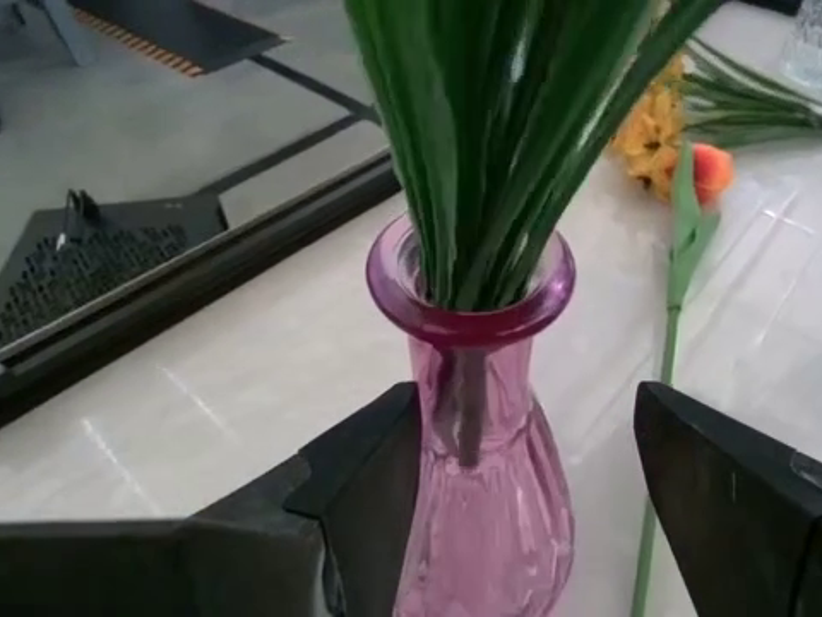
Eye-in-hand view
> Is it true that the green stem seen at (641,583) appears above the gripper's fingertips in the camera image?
no
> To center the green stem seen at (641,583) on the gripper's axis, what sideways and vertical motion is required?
right by 4.7 centimeters, down by 10.0 centimeters
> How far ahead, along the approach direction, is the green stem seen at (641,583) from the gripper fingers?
5.4 centimeters
